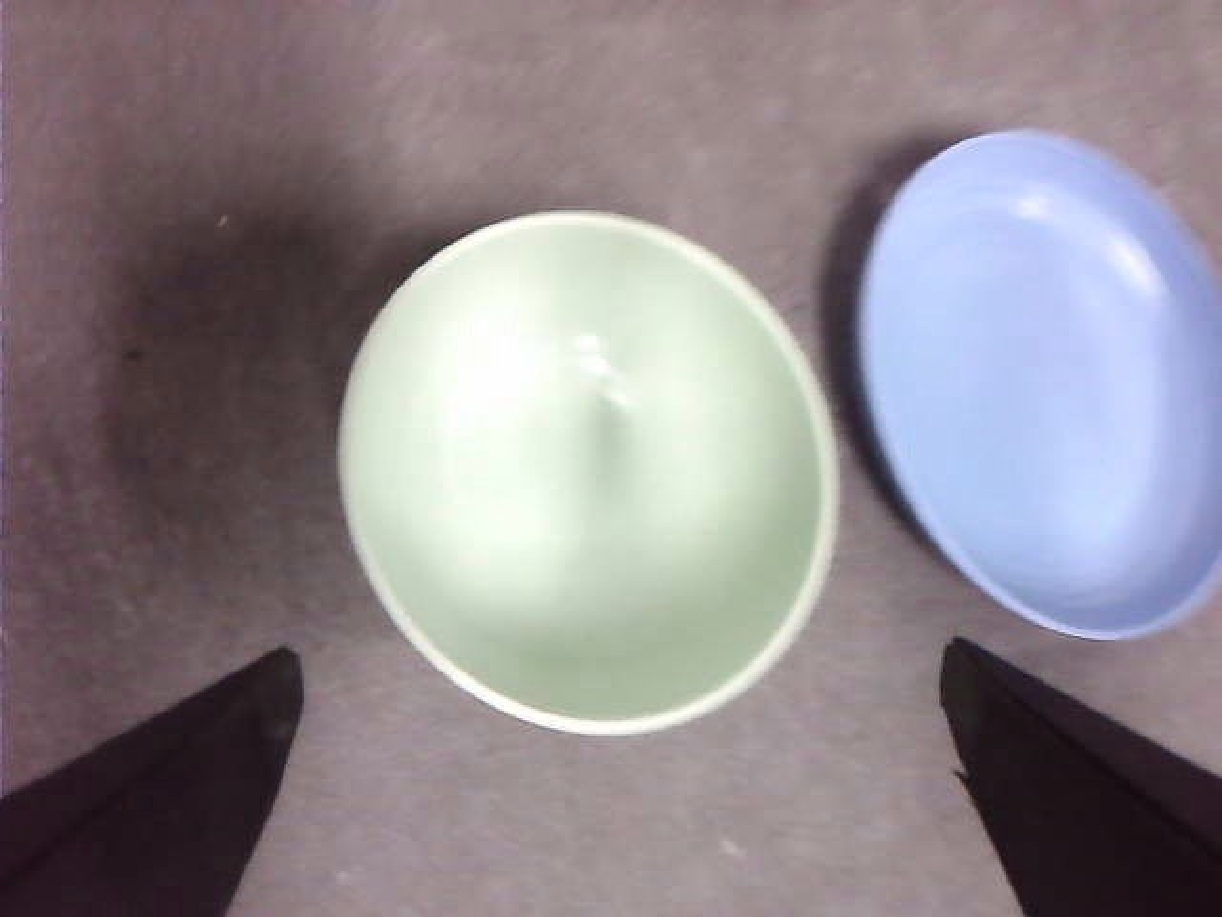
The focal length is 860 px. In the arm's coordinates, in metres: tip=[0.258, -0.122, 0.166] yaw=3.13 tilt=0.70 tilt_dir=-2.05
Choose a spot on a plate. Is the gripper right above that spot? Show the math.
Plate: at (1051, 383)
Going straight down, the gripper lands at: (495, 674)
Offset right in the picture ≈ 0.237 m
Offset up in the picture ≈ 0.116 m
Picture right, in the arm's axes = (cos(yaw), sin(yaw)) = (cos(3.13), sin(3.13)) = (-1.000, 0.012)
Picture up, in the arm's axes = (-sin(yaw), cos(yaw)) = (-0.012, -1.000)
Move = offset right × picture right + offset up × picture up = 0.237 × (-1.000, 0.012) + 0.116 × (-0.012, -1.000) = (-0.238, -0.113) m
Target = tip + move = (0.258, -0.122) + (-0.238, -0.113) = (0.020, -0.235) m
Distance to move = √((-0.238)² + (-0.113)²) = 0.263 m
Lined up (within 0.02 m)? 0.263 ≥ 0.02, so no
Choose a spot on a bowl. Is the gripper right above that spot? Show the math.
Bowl: at (589, 469)
Going straight down, the gripper lands at: (495, 674)
Offset right in the picture ≈ 0.039 m
Offset up in the picture ≈ 0.063 m
Picture right, in the arm's axes = (cos(yaw), sin(yaw)) = (cos(3.13), sin(3.13)) = (-1.000, 0.012)
Picture up, in the arm's axes = (-sin(yaw), cos(yaw)) = (-0.012, -1.000)
Move = offset right × picture right + offset up × picture up = 0.039 × (-1.000, 0.012) + 0.063 × (-0.012, -1.000) = (-0.040, -0.063) m
Target = tip + move = (0.258, -0.122) + (-0.040, -0.063) = (0.218, -0.185) m
Distance to move = √((-0.040)² + (-0.063)²) = 0.075 m
Lined up (within 0.02 m)? 0.075 ≥ 0.02, so no
